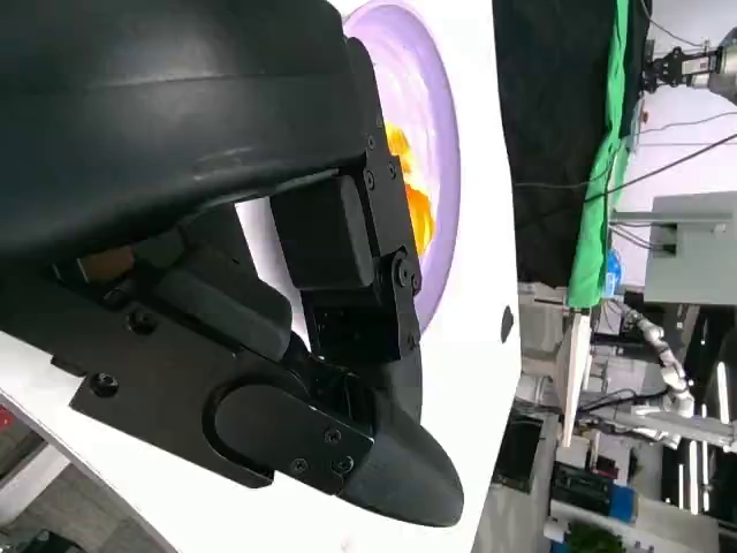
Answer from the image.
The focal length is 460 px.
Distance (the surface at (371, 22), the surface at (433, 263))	16.2 cm.
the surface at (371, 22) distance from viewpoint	23.5 cm.
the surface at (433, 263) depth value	33.0 cm.
